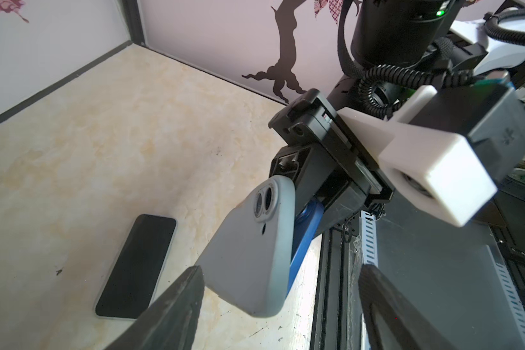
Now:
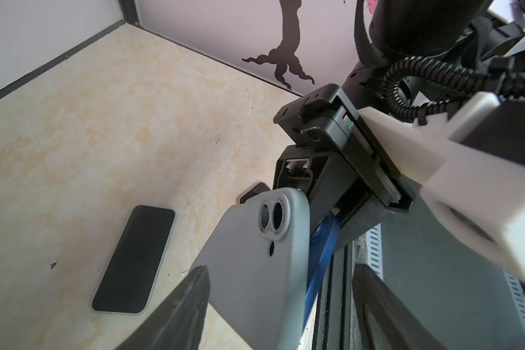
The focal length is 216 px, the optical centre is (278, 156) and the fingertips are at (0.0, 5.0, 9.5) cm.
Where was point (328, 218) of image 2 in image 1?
[313, 202]
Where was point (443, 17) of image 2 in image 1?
[406, 36]
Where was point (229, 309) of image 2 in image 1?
[225, 285]
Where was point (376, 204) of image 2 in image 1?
[355, 191]
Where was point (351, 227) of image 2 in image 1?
[334, 211]
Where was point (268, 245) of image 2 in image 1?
[261, 228]
